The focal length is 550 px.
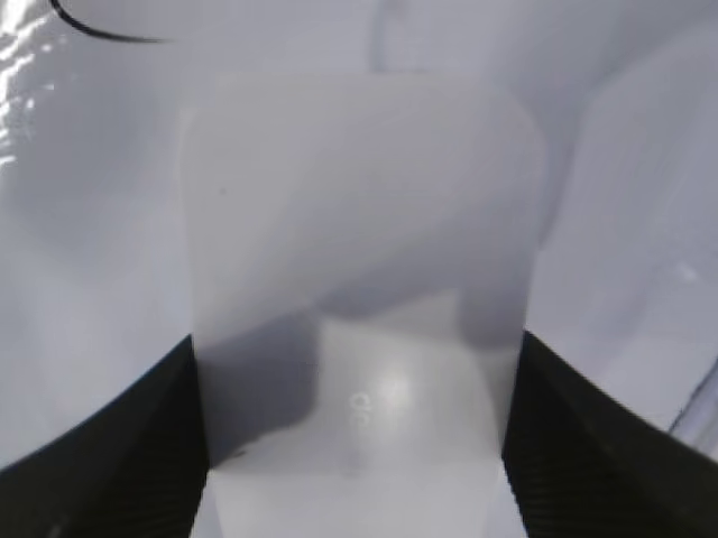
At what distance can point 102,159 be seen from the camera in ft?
0.66

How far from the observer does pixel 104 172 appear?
20.4 centimetres

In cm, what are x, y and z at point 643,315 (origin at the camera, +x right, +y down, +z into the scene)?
(10.9, 2.6, 21.5)

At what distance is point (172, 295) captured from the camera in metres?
0.22

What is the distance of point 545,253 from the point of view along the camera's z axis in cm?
21.0

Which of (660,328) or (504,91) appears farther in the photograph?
(660,328)

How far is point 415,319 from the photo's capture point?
3.97 inches

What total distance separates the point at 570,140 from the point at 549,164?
11 mm

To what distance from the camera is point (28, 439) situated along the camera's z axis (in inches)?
9.74

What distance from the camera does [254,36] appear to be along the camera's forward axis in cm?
18.9

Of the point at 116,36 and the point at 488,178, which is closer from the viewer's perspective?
the point at 488,178

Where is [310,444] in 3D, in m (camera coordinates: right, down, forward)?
(-0.010, 0.039, 0.111)

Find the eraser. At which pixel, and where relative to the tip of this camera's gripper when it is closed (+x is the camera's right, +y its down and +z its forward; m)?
(365,279), offset (0.002, -0.020, -0.023)

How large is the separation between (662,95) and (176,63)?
0.550 ft

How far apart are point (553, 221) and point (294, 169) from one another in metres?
0.14

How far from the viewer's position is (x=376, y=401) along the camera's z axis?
10.6 cm
